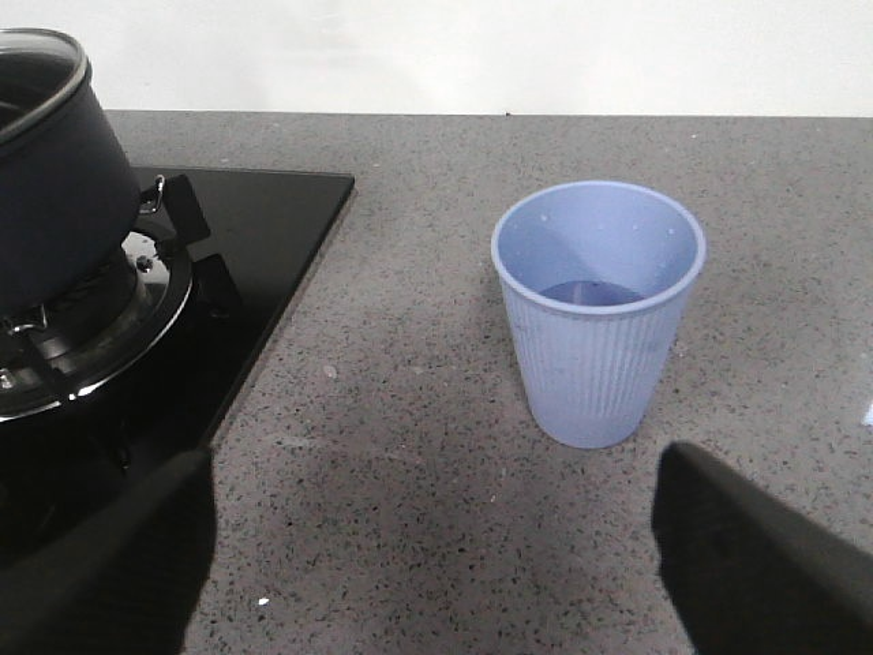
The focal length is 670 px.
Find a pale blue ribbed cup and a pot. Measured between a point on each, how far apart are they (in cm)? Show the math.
Pale blue ribbed cup: at (592, 358), depth ≈ 25.7 cm
Pot: at (68, 183), depth ≈ 32.7 cm
Gap across the image ≈ 25.2 cm
Depth gap = 32.7 - 25.7 = 7.0 cm
Straight-line distance = sqrt(gap across the image^2 + depth gap^2) = sqrt(25.2^2 + 7.0^2) = 26.2 cm
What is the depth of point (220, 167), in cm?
54.8
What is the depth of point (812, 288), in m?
0.378
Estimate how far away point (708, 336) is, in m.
0.362
